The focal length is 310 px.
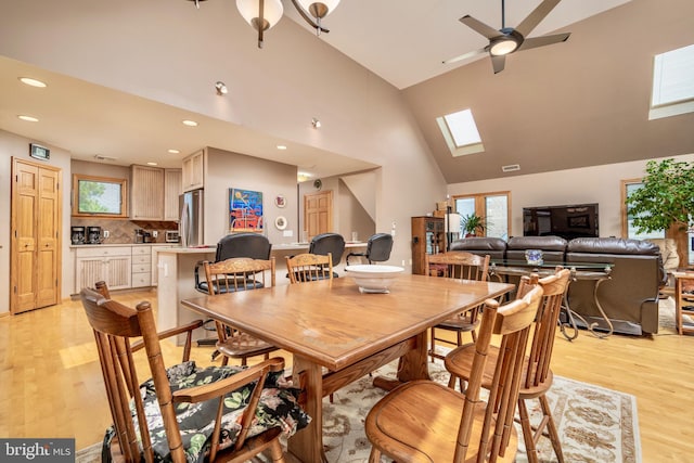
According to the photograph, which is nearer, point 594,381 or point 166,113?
point 594,381

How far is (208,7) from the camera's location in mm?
3213

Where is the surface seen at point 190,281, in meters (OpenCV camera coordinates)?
(-1.55, 0.49, 3.07)

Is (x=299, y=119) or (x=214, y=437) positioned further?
(x=299, y=119)

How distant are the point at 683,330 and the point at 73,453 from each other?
16.6 feet

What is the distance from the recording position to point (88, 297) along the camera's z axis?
0.75m

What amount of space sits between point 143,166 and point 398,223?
491 centimetres

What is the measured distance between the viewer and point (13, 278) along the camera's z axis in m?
4.01

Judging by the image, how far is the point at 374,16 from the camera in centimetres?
390

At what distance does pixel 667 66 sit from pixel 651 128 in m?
0.92

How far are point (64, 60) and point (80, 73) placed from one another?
0.12m

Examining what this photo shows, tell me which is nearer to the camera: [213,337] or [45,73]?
[45,73]

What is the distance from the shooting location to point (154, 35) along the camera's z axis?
2.85m

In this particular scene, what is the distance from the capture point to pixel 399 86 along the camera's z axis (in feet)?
19.5

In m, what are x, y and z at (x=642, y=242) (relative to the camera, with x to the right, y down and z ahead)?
(2.91, 0.11, 3.06)

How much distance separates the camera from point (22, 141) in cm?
412

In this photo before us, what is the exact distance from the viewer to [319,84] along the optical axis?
4.44m

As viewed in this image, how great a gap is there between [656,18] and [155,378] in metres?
6.30

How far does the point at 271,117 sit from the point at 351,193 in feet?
11.9

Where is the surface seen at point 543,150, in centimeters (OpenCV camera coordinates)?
(394, -163, 622)

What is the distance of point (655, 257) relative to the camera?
9.67 ft

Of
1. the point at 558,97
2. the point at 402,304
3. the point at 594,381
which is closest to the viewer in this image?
the point at 402,304

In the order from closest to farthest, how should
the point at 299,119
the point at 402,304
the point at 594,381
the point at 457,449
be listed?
1. the point at 457,449
2. the point at 402,304
3. the point at 594,381
4. the point at 299,119
